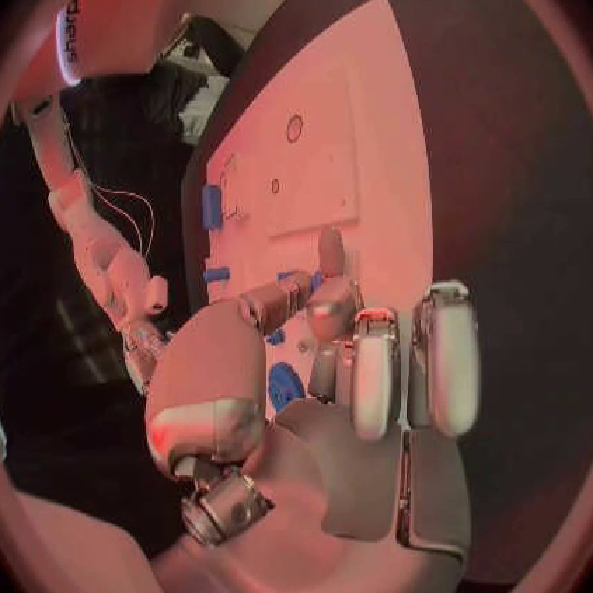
sensor-to-spot at pixel (x=246, y=265) distance: 0.249 m.
the spot at pixel (x=341, y=187) observed depth: 0.131 m.
3D distance between the spot at pixel (x=401, y=192) and the spot at pixel (x=341, y=187): 0.045 m.
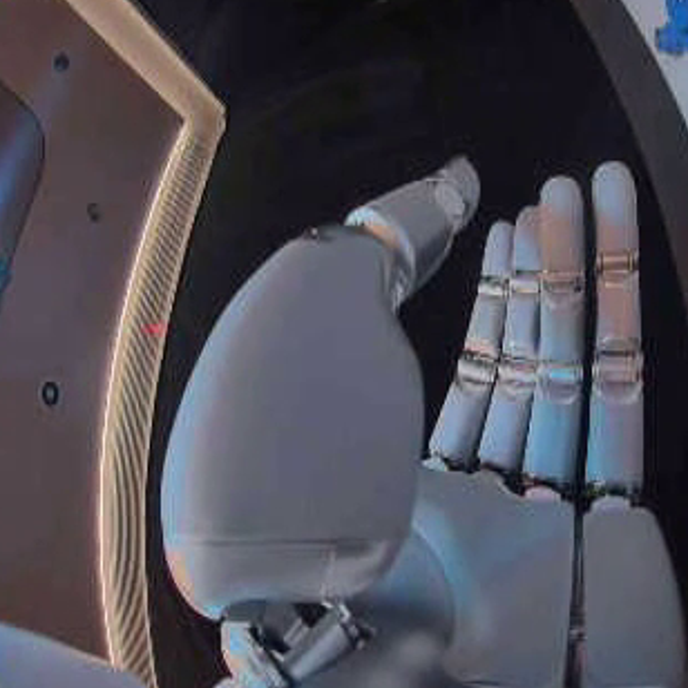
sensor-to-spot at pixel (x=336, y=94) distance: 0.881 m.
the spot at pixel (x=148, y=347) observed depth: 1.123 m.
3D distance between the spot at pixel (x=166, y=347) and the spot at pixel (x=168, y=228): 0.401 m.
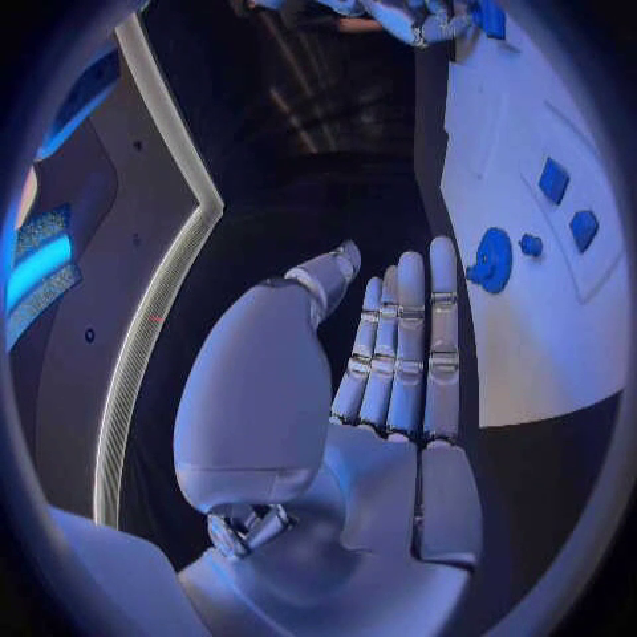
sensor-to-spot at pixel (x=169, y=301) distance: 0.972 m.
the spot at pixel (x=182, y=181) observed depth: 0.961 m.
3D distance between the spot at pixel (x=169, y=301) and the spot at pixel (x=175, y=360): 0.372 m.
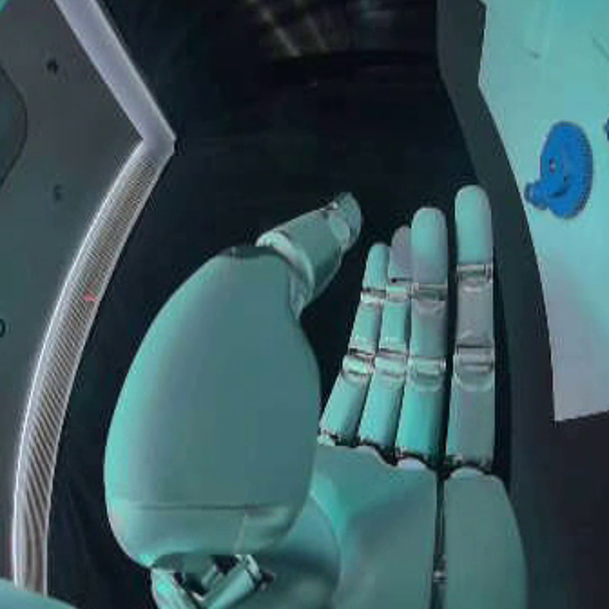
sensor-to-spot at pixel (x=272, y=156) distance: 0.923 m.
the spot at pixel (x=241, y=185) observed depth: 0.918 m.
3D distance between the spot at pixel (x=495, y=182) and the spot at pixel (x=490, y=145): 0.045 m.
